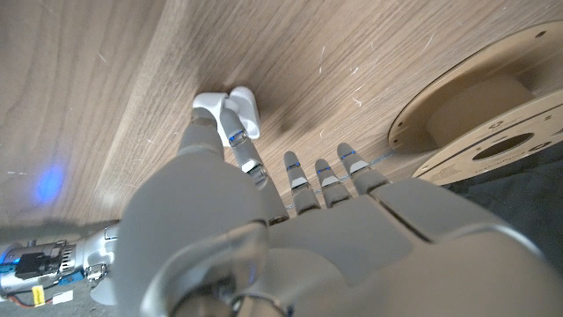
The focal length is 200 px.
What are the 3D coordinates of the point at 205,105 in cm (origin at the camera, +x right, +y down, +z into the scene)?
(-5.7, -4.3, 15.5)

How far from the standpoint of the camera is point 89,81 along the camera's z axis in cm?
14.4

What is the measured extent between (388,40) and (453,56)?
0.083 metres

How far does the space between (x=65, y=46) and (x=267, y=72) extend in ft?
0.433

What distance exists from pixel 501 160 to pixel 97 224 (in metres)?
0.654

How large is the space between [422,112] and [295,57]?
19.3 centimetres

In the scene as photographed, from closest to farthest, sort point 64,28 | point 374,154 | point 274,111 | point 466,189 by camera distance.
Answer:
point 64,28 → point 274,111 → point 374,154 → point 466,189

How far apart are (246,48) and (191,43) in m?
0.038

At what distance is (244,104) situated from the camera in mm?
165

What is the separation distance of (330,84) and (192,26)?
0.405 ft

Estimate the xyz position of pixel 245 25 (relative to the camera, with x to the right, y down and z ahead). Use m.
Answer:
(-0.021, -0.086, 0.133)

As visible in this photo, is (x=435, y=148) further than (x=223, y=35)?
Yes

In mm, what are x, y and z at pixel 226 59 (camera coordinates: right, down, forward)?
(-39, -73, 149)

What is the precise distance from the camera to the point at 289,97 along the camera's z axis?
0.629ft

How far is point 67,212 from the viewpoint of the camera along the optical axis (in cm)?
30.2

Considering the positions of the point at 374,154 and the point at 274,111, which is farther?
the point at 374,154

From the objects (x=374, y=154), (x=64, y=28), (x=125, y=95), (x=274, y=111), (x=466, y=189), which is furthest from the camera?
(x=466, y=189)

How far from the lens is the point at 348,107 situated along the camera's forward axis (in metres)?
0.221

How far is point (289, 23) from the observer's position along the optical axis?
5.37 inches

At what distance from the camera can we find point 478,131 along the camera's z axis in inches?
7.07

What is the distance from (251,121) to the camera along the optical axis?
0.168 meters

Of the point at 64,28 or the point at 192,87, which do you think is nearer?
the point at 64,28

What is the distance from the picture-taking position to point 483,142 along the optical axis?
203 mm
